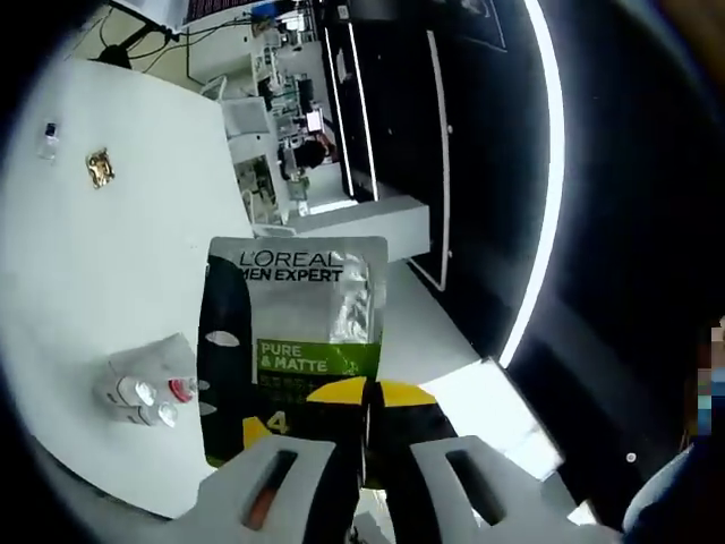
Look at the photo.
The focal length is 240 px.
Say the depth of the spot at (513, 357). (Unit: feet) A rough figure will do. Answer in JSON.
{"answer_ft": 8}

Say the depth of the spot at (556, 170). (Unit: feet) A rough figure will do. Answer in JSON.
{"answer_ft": 4}

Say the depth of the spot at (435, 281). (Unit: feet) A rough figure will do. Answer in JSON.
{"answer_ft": 13}

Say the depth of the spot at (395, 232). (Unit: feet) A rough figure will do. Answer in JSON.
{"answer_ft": 12}

